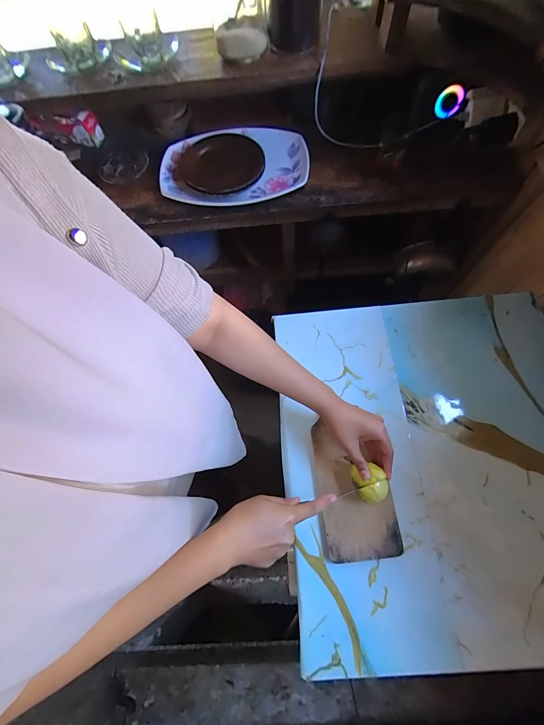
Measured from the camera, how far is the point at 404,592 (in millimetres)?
451

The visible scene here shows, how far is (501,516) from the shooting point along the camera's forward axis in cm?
47.5

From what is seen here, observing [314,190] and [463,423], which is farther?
[314,190]

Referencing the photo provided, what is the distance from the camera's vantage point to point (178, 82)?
2.147ft

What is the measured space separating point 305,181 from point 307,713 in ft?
3.222

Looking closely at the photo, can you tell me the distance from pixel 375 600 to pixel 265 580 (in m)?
0.683

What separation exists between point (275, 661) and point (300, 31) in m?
1.186

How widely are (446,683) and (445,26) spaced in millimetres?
1129

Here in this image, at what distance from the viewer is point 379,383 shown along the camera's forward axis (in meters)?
0.563

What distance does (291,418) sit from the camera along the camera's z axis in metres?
0.555

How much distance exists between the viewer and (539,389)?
0.549 meters

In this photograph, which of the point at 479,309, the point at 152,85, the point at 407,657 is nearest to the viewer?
the point at 407,657

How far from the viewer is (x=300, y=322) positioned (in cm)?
62.8

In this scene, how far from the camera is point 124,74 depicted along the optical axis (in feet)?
2.182

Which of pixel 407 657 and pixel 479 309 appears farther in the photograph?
pixel 479 309

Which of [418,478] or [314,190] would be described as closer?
[418,478]

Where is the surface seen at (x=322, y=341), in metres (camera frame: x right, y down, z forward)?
(0.100, -0.042, 0.609)

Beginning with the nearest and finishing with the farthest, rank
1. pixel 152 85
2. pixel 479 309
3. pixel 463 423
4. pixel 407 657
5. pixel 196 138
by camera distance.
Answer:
1. pixel 407 657
2. pixel 463 423
3. pixel 479 309
4. pixel 152 85
5. pixel 196 138

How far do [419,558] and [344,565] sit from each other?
0.373 feet

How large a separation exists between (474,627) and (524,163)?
0.833 m

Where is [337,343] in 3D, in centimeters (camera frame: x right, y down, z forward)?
(12.7, -3.7, 59.8)

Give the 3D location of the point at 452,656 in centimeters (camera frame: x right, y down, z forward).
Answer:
(24.7, 40.3, 42.1)

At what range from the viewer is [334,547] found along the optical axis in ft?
1.537
